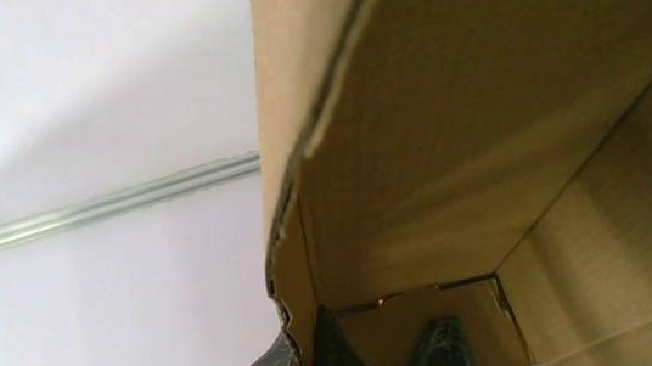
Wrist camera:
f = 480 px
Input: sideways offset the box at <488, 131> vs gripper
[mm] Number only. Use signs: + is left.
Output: -45
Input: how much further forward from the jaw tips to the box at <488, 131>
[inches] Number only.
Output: 0.8
